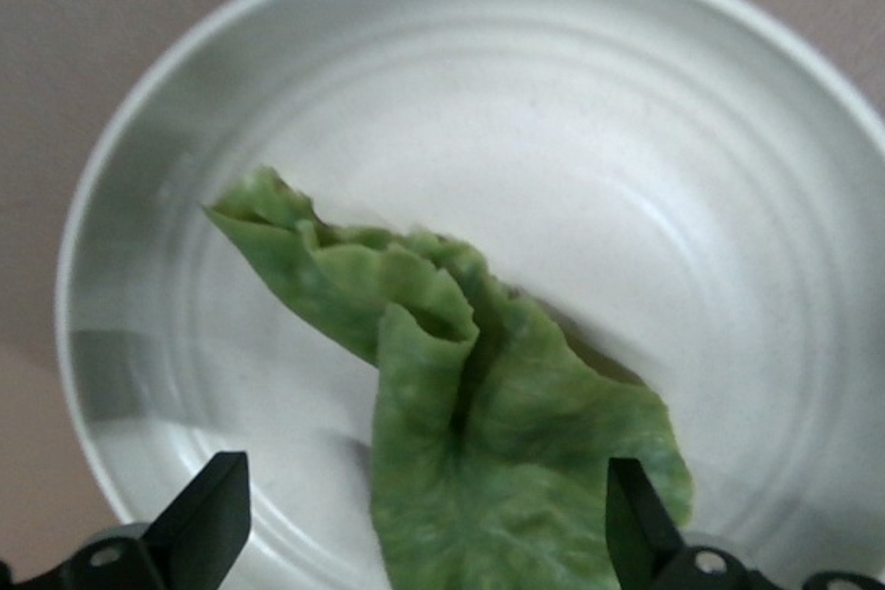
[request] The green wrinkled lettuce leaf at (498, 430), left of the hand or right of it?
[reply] Right
